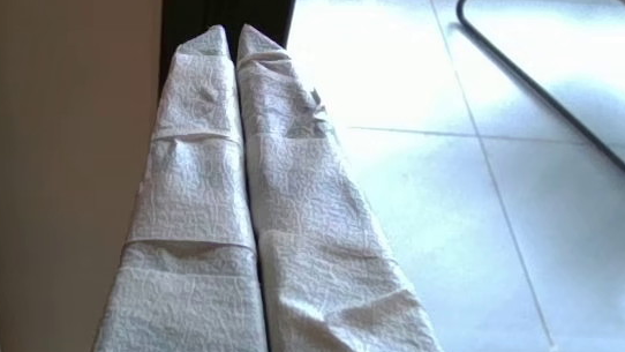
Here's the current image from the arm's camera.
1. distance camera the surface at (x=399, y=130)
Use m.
1.73
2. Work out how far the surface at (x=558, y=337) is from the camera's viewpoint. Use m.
1.46
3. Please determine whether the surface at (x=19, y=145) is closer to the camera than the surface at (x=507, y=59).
yes
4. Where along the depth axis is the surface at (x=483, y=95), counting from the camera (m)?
1.86
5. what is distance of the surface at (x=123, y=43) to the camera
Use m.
0.51
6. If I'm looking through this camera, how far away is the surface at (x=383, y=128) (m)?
1.73
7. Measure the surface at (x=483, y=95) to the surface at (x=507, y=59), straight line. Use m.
0.15
